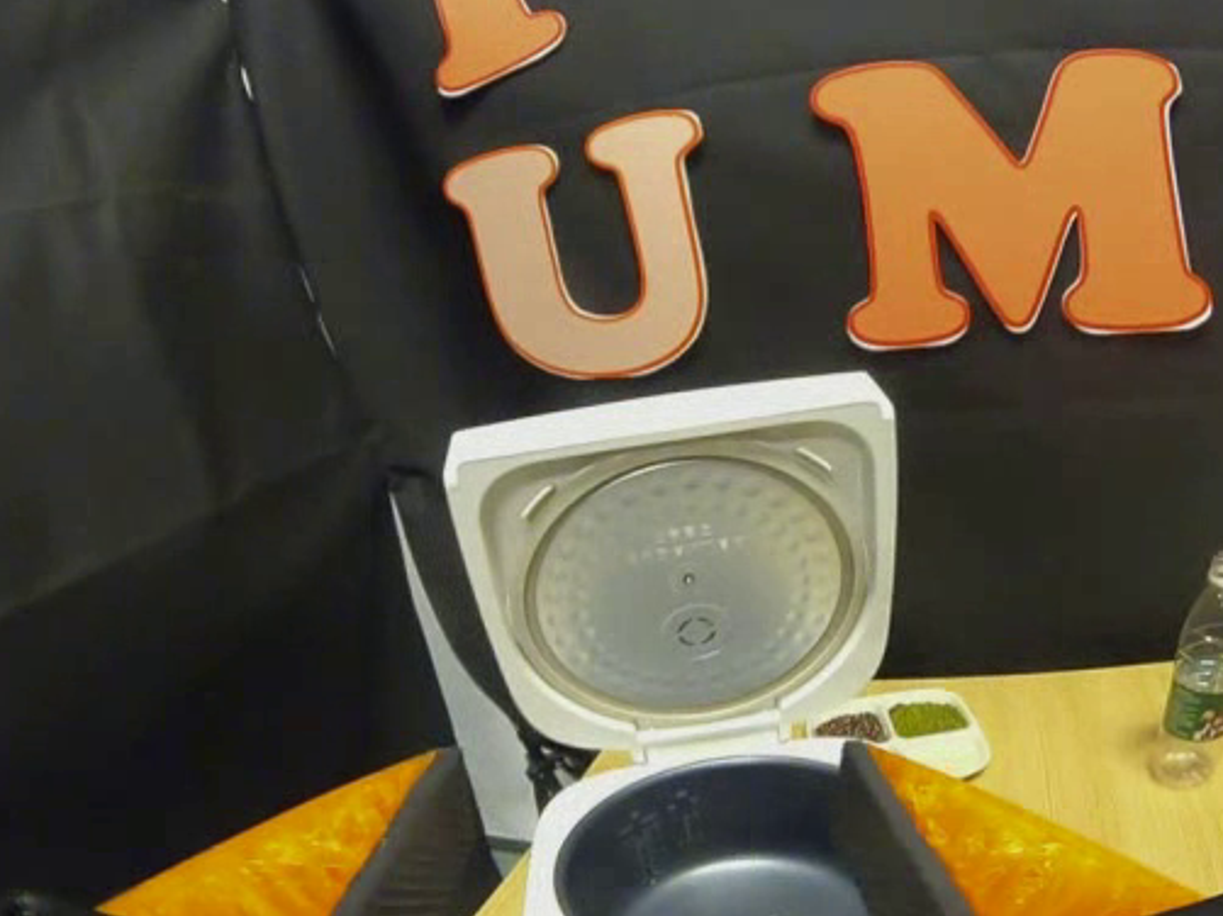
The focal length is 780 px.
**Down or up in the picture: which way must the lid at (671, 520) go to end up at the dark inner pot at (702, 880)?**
down

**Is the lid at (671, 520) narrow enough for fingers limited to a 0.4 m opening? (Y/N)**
Y

